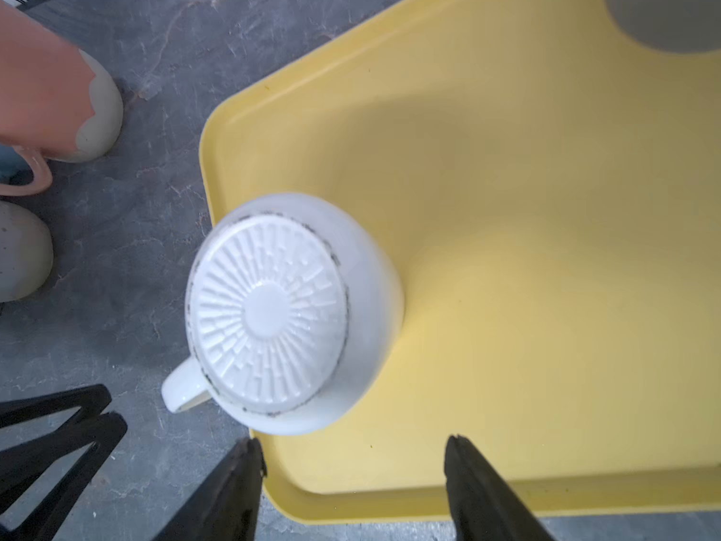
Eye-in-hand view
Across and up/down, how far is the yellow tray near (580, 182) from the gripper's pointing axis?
Right: 4.7 inches and up: 2.0 inches.
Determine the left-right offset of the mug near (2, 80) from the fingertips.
Left: 8.7 inches.
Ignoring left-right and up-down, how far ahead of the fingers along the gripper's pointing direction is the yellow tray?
4.0 inches.
